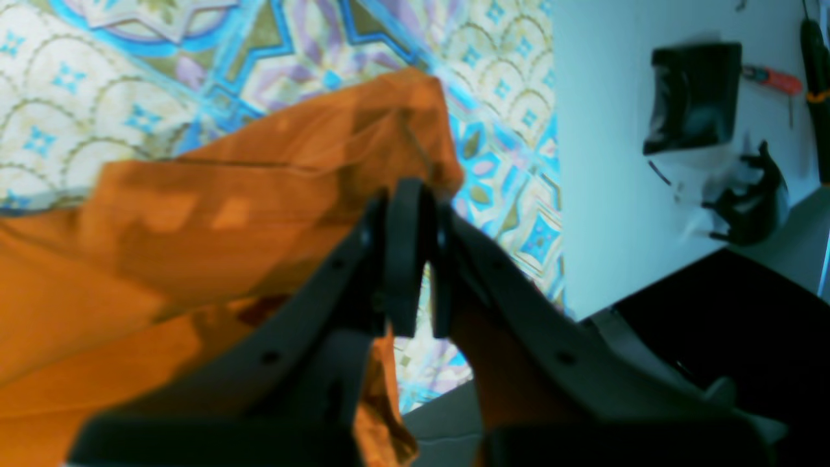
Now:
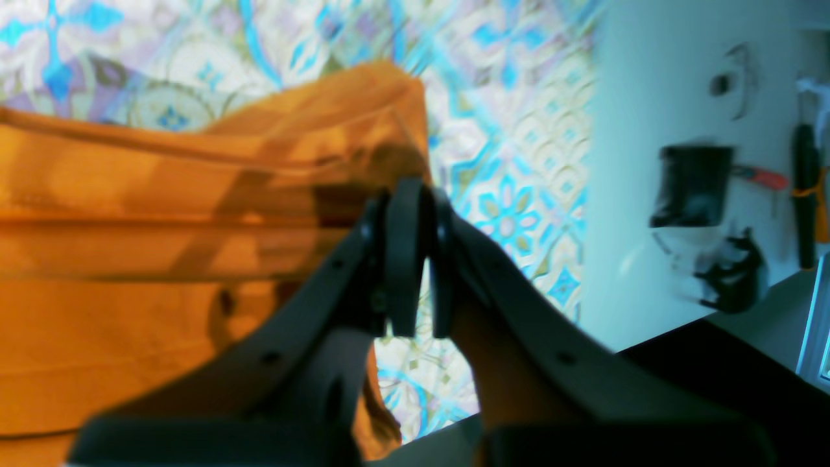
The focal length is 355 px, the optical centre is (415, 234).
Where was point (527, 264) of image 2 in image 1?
[489, 219]
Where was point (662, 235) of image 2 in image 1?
[659, 163]
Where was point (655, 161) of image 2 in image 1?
[646, 71]
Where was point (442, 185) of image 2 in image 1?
hidden
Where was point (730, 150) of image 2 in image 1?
[738, 47]
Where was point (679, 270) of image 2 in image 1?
[684, 202]
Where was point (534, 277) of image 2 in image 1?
[501, 234]
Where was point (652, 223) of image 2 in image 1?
[646, 149]
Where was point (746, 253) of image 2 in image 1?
[762, 172]
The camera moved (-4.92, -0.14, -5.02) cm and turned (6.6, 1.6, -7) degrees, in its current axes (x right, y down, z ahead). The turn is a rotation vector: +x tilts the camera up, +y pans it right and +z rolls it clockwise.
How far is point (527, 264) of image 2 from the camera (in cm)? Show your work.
In image 1: (489, 219)
Lens distortion: small
Corrected for the turn = (489, 219) rotated by (-6.6, -1.6, 7) degrees = (478, 268)
Disparity in x = 478 - 527 = -49 px
Pixels from centre = 478 - 415 = 63 px
Depth = (focal length * move right - pixels from centre * move ahead) / disparity = (355 * (-4.92) - 63 * (-5.02)) / (-49) = (-1746.6 - (-316.26)) / (-49) = -1430.34 / (-49) = 29.2 cm
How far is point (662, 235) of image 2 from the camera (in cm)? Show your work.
In image 1: (659, 163)
Lens distortion: small
Corrected for the turn = (659, 163) rotated by (-6.6, -1.6, 7) degrees = (646, 234)
Disparity in x = 646 - 662 = -16 px
Pixels from centre = 646 - 415 = 231 px
Depth = (focal length * move right - pixels from centre * move ahead) / disparity = (355 * (-4.92) - 231 * (-5.02)) / (-16) = (-1746.6 - (-1159.62)) / (-16) = -586.98 / (-16) = 36.7 cm
